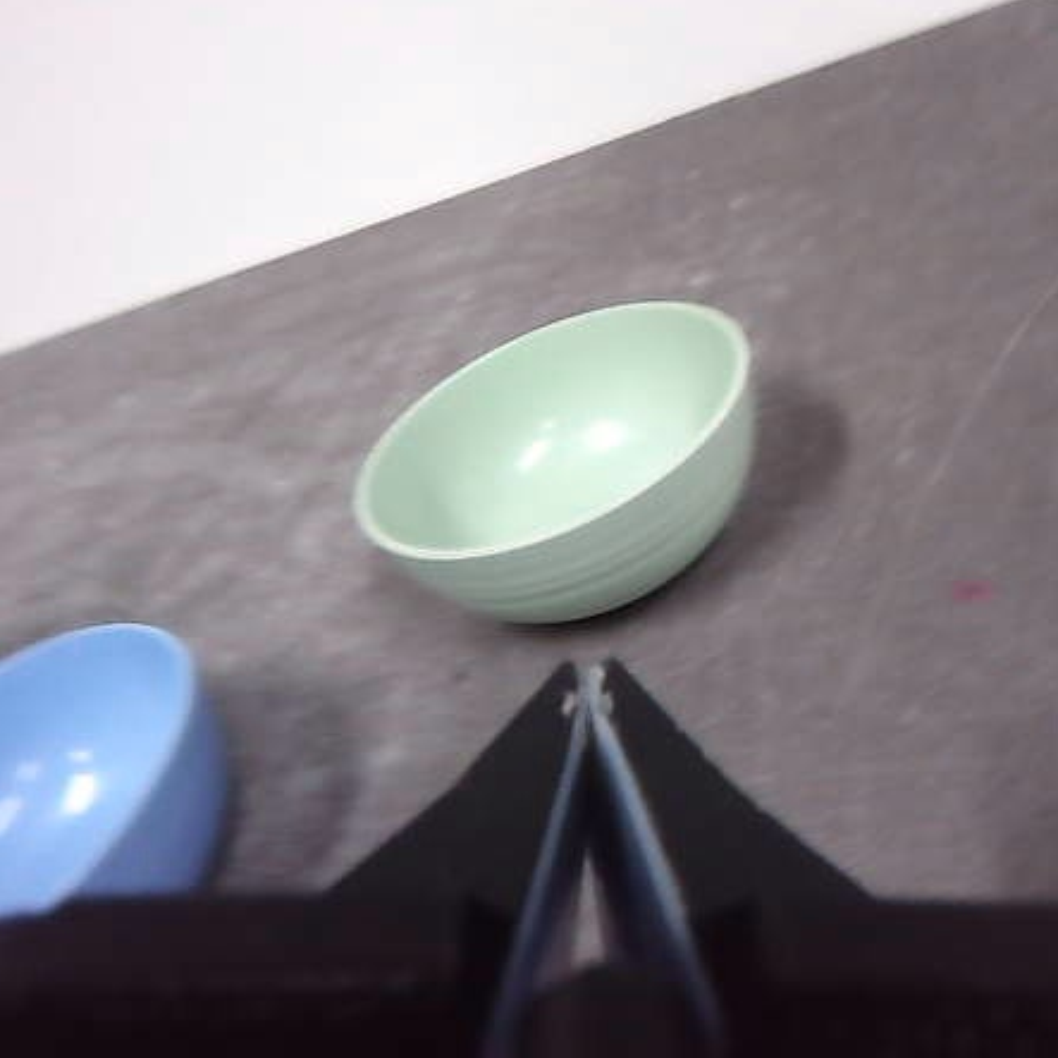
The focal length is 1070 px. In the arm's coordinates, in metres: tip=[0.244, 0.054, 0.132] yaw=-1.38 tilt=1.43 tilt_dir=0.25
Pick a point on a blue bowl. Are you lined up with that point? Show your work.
Blue bowl: pixel (5, 808)
Spot straight below the gripper: below the image
Error right in the image: about -0.247 m
Error up in the image: about 0.154 m
Image right, in the arm's axes = (cos(yaw), sin(yaw)) = (cos(-1.38), sin(-1.38)) = (0.190, -0.982)
Image up, in the arm's axes = (-sin(yaw), cos(yaw)) = (0.982, 0.190)
Move = error right * image right + error up * image up = -0.247 * (0.190, -0.982) + 0.154 * (0.982, 0.190) = (0.104, 0.272) m
Goal = tip + move = (0.244, 0.054) + (0.104, 0.272) = (0.348, 0.326) m
Distance to move = sqrt(0.104^2 + 0.272^2) = 0.291 m
Lined up (within 0.02 m)? 0.291 >= 0.02, so no
